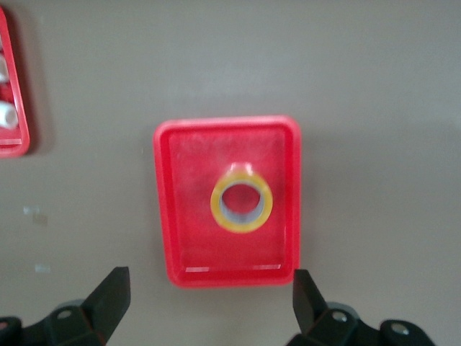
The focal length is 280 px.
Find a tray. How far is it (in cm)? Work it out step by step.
Location: (186, 215)
Edges: (226, 118), (233, 286)
Span in the image = √((233 - 226)² + (286 - 118)²) = 168 px
Actual span ≈ 33.0 cm
Distance from the camera = focal length · actual span / span in the image = 280 · 33.0 / 168 = 55.0 cm
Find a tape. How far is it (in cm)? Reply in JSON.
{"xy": [241, 205], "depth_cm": 55.2}
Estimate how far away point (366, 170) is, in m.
0.536
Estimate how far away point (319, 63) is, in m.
0.494
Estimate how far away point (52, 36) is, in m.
0.490
